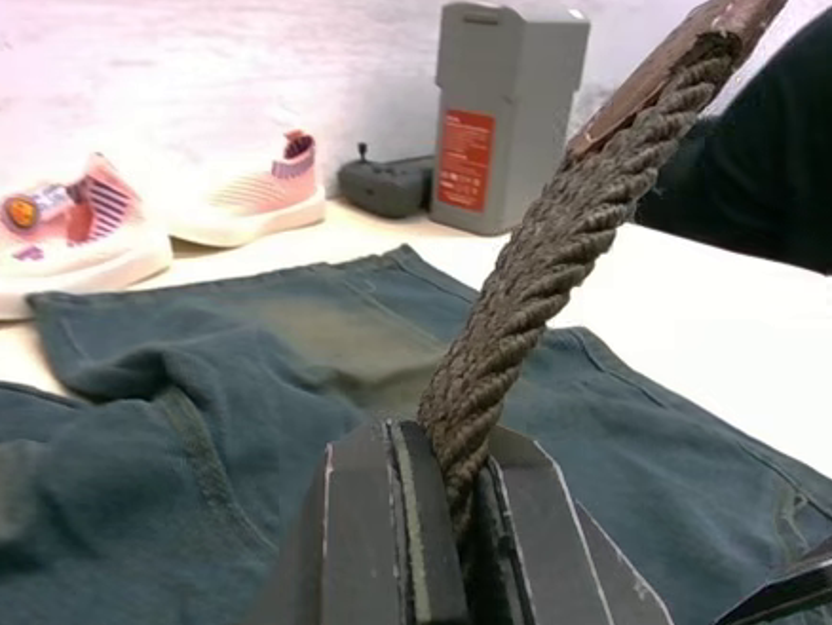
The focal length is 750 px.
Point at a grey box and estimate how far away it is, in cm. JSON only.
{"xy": [508, 76], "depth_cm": 61.2}
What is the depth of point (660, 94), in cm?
8.0
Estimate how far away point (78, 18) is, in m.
0.52
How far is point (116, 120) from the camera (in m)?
0.56
